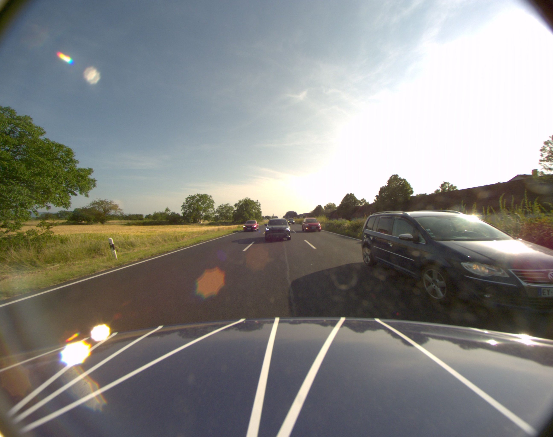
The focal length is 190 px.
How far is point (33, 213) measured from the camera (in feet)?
47.5

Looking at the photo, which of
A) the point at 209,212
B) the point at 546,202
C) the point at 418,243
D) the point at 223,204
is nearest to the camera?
the point at 418,243

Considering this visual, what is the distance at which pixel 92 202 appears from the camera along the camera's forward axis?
61.6m

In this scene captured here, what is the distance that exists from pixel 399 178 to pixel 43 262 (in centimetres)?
5202

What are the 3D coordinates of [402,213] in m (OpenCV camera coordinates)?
(26.59, -1.43, 41.25)

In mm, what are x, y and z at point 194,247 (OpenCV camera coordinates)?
(-5262, 1712, 12297)

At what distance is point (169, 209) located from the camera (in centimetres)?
7364

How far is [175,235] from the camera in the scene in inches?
725

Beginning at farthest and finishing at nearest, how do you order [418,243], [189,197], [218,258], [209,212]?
[209,212], [189,197], [218,258], [418,243]

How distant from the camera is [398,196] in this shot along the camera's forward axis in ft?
135

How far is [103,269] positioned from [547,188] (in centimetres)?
3656

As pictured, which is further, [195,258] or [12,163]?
[12,163]

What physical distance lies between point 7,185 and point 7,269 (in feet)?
30.0

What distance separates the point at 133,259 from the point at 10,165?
42.2 feet

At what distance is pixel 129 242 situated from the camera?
43.9 feet

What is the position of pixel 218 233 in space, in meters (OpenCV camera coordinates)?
(-7.21, 1.57, 23.78)

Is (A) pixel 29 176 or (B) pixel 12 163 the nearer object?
(A) pixel 29 176

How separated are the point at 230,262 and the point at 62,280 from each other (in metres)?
4.83

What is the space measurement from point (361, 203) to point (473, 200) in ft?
151

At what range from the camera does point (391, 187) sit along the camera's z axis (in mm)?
42601

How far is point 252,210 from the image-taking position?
62991mm

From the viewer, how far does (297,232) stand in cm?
2306

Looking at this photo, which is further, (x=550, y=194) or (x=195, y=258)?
(x=550, y=194)
